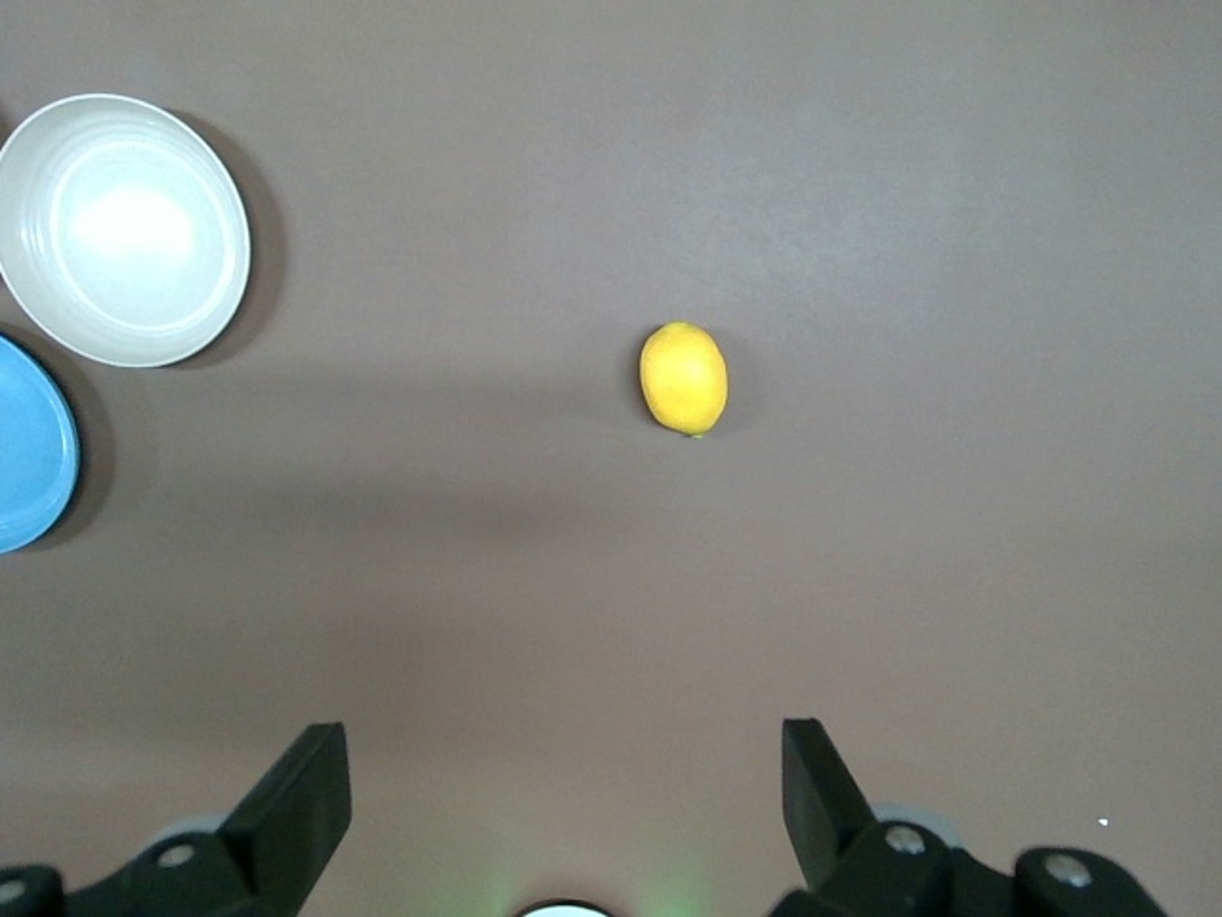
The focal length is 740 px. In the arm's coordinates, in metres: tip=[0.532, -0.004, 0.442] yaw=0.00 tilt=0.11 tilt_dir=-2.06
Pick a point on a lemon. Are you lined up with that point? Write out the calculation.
Lemon: at (684, 383)
Going straight down, the gripper lands at: (623, 423)
Offset right in the image ≈ 0.046 m
Offset up in the image ≈ 0.036 m
Image right, in the arm's axes = (cos(yaw), sin(yaw)) = (cos(0.00), sin(0.00)) = (1.000, 0.000)
Image up, in the arm's axes = (-sin(yaw), cos(yaw)) = (0.000, 1.000)
Move = offset right * image right + offset up * image up = 0.046 * (1.000, 0.000) + 0.036 * (0.000, 1.000) = (0.046, 0.036) m
Goal = tip + move = (0.532, -0.004) + (0.046, 0.036) = (0.578, 0.032) m
Length of the move = sqrt(0.046^2 + 0.036^2) = 0.058 m
Lined up (within 0.02 m)? 0.058 >= 0.02, so no
